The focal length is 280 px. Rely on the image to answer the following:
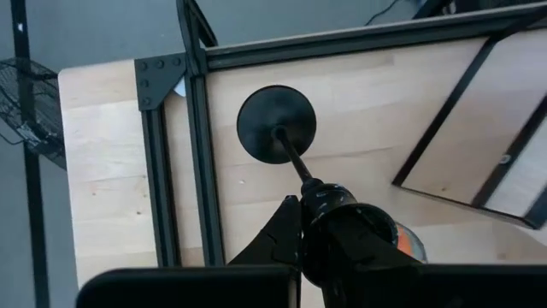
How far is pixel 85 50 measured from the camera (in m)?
1.28

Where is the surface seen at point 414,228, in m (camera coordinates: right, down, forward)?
(0.160, 0.083, 0.318)

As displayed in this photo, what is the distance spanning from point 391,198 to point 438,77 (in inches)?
5.78

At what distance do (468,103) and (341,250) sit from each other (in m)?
0.33

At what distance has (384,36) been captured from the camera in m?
0.31

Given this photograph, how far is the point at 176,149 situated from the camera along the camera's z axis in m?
0.34

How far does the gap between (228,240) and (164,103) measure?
18.5 centimetres

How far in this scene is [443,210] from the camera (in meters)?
0.32

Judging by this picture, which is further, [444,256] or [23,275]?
[23,275]

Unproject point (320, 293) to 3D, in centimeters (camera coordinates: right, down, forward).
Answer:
(5.2, 15.9, 32.2)

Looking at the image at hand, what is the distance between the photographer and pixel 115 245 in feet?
1.09

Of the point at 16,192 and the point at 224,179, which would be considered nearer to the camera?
the point at 224,179

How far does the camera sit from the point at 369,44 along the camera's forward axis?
31.0 centimetres

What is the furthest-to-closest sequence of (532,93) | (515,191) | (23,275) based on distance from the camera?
(23,275)
(532,93)
(515,191)

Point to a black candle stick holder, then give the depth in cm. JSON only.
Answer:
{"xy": [277, 124], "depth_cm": 21.4}

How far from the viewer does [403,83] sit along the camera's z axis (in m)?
0.32

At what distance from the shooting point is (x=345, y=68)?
321mm

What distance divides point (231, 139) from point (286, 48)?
12.4cm
